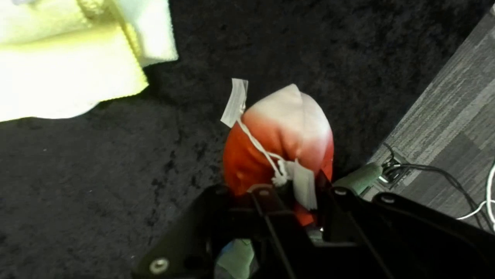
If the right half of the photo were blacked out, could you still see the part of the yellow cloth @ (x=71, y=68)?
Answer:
Yes
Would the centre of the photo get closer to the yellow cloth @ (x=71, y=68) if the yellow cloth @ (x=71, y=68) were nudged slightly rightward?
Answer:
Yes
